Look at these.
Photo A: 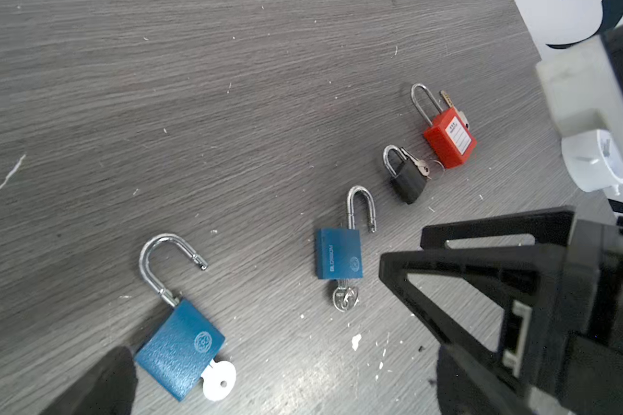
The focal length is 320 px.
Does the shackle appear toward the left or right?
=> Left
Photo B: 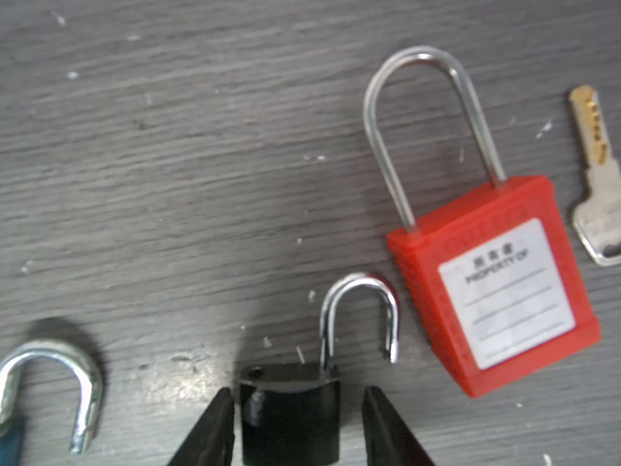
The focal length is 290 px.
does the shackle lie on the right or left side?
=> Right
